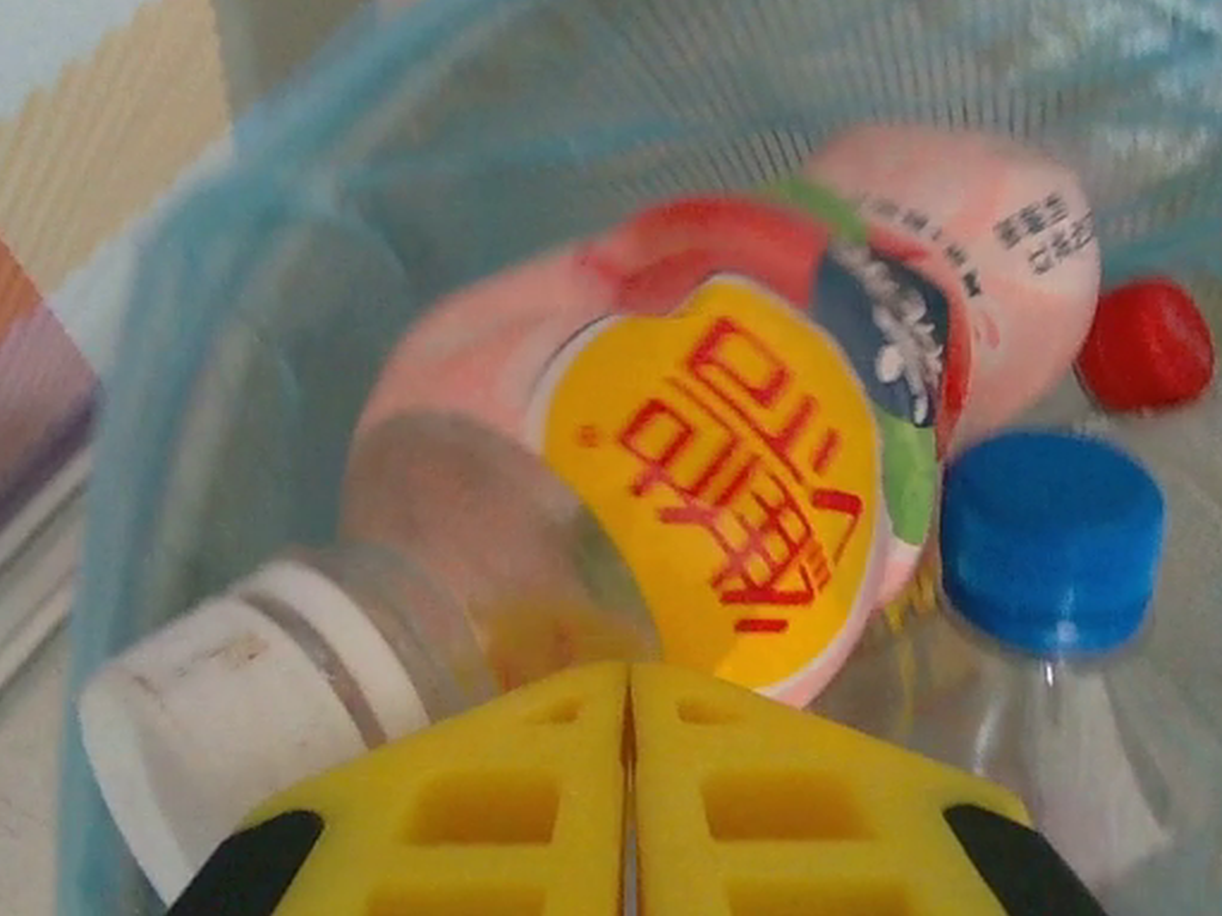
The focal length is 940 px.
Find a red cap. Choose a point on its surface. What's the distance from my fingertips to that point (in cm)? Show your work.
Where the fingertips would meet: pixel (630, 710), depth ≈ 9.3 cm
Red cap: pixel (1144, 343), depth ≈ 21.4 cm
Forward = object depth - fingertip depth = 21.4 - 9.3 = 12.1 cm
Right of the fingertips ≈ 11.9 cm
Down from the fingertips ≈ -3.8 cm
Straight-line distance = √(forward² + right² + down²) = √(12.1² + 11.9² + (-3.8)²) = 17.4 cm
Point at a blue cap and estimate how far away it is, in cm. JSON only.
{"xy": [1051, 541], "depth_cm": 13.2}
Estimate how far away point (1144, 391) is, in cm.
21.5
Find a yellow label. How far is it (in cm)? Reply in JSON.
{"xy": [706, 469], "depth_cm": 10.2}
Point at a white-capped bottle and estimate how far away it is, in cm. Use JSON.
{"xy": [204, 723], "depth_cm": 7.7}
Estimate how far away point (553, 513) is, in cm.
10.1
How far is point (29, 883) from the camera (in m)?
0.310
